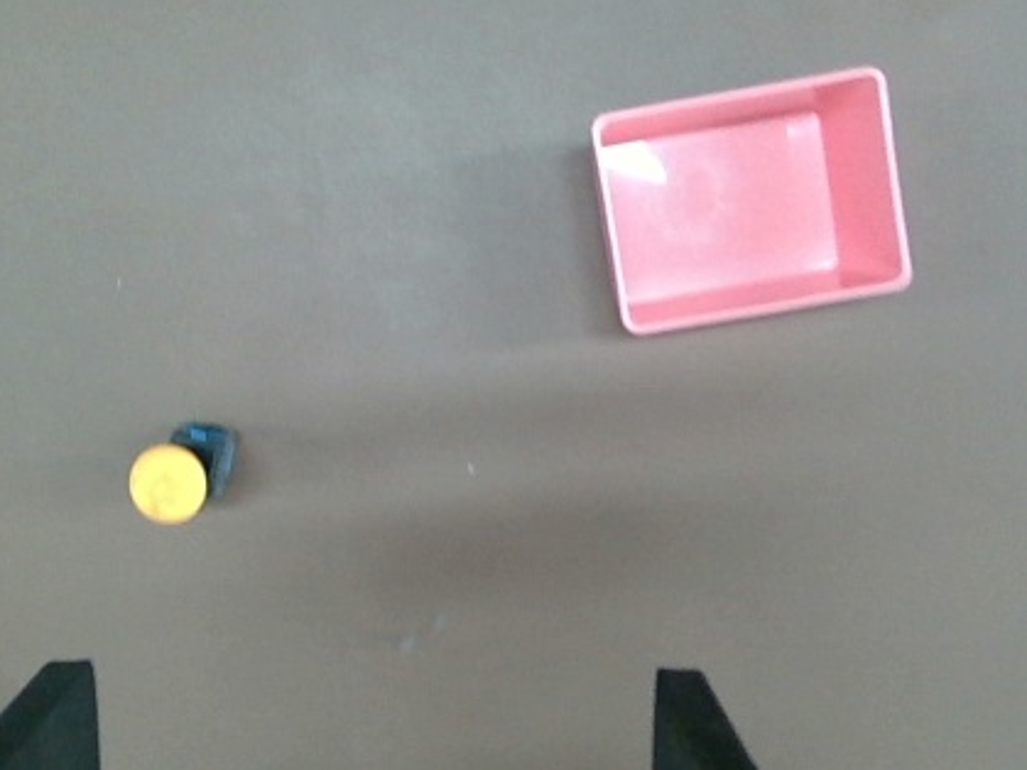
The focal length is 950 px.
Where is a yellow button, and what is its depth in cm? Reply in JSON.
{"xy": [165, 476], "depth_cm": 46.0}
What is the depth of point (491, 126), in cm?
53.3
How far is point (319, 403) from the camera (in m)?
0.550
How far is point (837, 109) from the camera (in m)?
0.504
